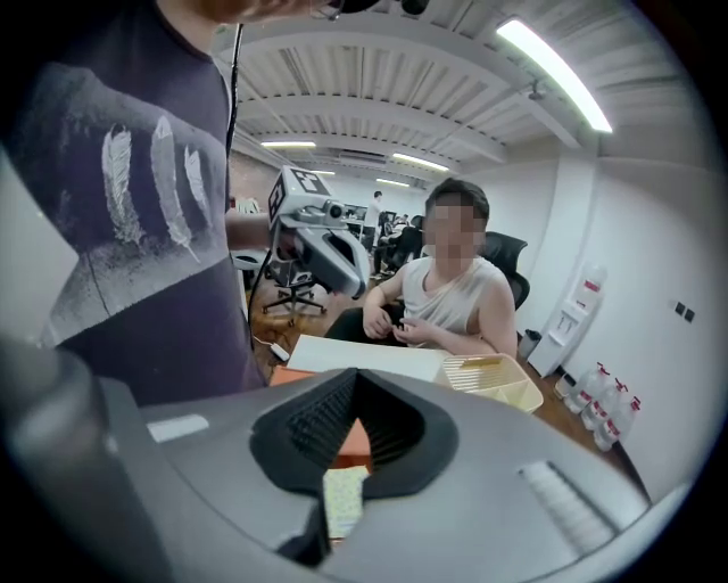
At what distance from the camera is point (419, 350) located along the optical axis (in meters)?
0.495

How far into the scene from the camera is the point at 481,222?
0.408 meters

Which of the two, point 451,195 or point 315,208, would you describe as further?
point 451,195

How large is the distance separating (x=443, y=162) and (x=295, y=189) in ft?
13.827

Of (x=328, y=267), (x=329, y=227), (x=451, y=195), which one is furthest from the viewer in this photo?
(x=451, y=195)

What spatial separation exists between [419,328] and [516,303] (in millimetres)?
479

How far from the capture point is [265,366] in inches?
43.50

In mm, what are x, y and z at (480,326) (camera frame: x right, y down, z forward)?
(358, 125, 459)

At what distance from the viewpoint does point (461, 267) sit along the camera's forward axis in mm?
477

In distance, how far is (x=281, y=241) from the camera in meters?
0.215

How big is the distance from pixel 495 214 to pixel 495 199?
0.284 m

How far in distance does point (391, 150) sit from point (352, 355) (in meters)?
3.939

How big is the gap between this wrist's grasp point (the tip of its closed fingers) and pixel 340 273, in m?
0.095

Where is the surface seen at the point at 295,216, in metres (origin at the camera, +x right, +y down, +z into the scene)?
(-0.087, -0.087, 0.202)

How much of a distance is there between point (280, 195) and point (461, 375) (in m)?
0.428

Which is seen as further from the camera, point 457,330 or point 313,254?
point 457,330

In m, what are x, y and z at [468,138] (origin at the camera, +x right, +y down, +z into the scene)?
(1.647, -2.318, 1.949)

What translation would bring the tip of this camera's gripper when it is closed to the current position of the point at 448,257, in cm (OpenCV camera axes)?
(25.9, -13.4, 36.7)

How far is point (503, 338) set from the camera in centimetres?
39.5

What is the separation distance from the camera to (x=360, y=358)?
0.440 metres

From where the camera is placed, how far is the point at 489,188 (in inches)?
98.40

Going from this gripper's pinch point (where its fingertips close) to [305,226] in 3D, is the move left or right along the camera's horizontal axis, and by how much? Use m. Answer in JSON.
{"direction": "left", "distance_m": 0.065}

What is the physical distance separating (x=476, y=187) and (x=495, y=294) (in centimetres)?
31.0

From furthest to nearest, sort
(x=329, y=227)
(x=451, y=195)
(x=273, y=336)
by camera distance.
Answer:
1. (x=273, y=336)
2. (x=451, y=195)
3. (x=329, y=227)

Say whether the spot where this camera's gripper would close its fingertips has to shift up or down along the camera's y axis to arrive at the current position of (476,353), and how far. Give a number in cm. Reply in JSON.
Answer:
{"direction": "down", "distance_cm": 14.5}

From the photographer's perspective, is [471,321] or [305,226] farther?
[471,321]

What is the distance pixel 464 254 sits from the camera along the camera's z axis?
0.452m
